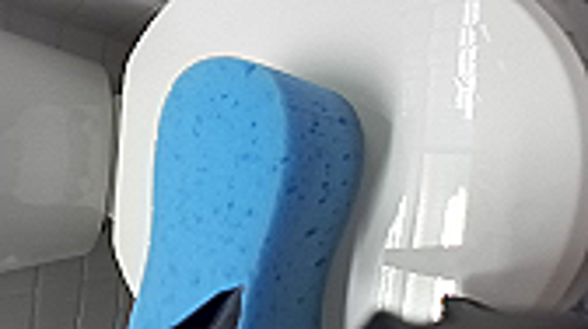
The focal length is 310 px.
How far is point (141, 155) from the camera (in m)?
0.386
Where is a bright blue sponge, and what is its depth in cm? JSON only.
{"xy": [229, 176], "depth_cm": 14.4}
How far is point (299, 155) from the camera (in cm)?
12.8
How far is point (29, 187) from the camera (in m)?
0.433
